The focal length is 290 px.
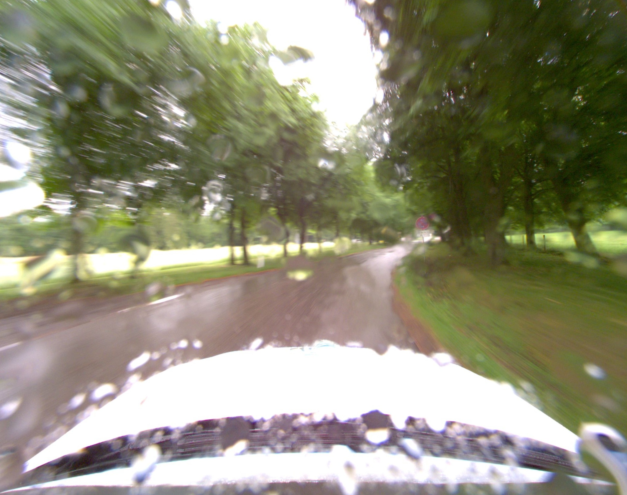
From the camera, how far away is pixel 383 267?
1452 centimetres

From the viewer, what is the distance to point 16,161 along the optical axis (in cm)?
1106

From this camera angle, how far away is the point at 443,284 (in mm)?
10697

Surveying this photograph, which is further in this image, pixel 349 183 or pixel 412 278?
pixel 349 183

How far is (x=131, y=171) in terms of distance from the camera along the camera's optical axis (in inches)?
402

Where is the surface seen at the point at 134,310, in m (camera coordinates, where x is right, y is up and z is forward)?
(-3.89, -1.34, 6.15)

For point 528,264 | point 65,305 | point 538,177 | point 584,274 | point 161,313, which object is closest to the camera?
point 161,313

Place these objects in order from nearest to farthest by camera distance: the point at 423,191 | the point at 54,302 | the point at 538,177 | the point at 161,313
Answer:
1. the point at 161,313
2. the point at 54,302
3. the point at 538,177
4. the point at 423,191

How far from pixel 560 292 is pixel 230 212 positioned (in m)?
22.0

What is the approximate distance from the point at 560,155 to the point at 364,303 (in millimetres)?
16272

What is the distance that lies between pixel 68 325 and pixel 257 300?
3683 mm

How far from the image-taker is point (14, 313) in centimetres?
671

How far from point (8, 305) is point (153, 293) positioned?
3.56 m

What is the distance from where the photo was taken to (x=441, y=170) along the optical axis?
74.6 ft

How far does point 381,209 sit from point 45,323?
4833 cm

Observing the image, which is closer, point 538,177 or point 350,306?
point 350,306

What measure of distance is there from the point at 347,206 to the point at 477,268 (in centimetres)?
2287

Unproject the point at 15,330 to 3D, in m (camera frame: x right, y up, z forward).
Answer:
(-5.29, -1.45, 5.00)

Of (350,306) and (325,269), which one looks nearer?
(350,306)

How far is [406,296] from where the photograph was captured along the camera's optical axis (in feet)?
23.9

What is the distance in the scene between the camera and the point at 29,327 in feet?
17.1

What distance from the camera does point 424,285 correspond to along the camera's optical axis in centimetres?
1098

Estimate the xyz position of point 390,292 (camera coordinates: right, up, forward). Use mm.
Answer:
(2211, -1272, 8355)
